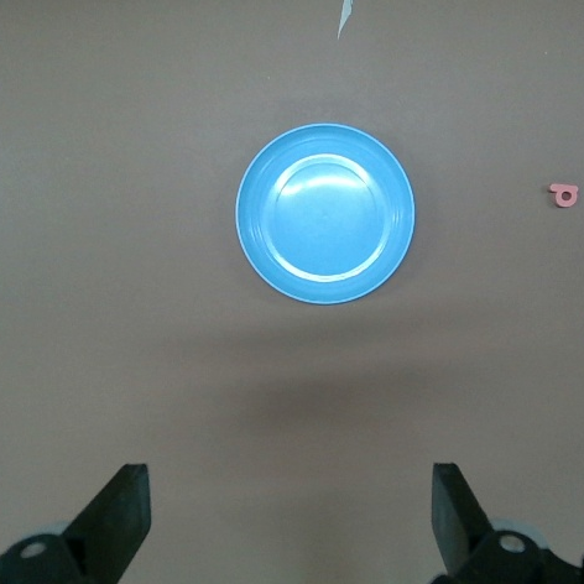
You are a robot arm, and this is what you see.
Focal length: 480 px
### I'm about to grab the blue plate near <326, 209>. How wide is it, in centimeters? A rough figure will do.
About 20 cm

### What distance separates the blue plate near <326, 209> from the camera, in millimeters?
About 546 mm

